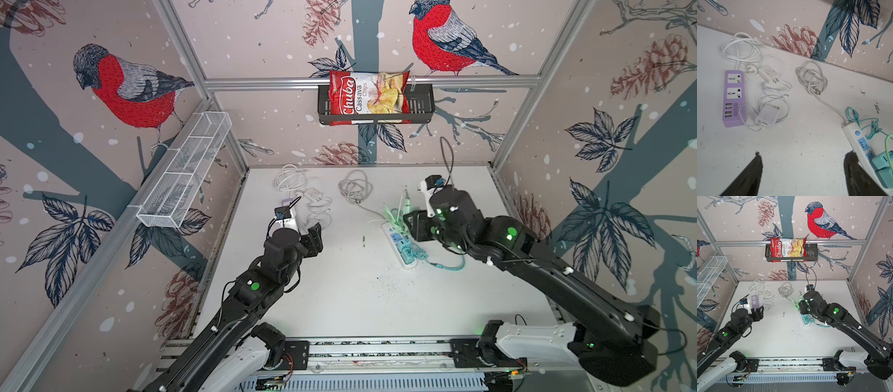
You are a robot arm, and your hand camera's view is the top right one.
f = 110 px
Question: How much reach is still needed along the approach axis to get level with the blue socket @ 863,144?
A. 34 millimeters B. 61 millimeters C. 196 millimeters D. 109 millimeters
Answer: C.

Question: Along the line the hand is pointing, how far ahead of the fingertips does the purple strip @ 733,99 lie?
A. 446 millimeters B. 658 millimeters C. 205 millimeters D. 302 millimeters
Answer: C.

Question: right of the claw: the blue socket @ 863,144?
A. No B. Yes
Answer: B.

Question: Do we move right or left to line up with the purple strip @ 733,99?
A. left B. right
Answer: A.

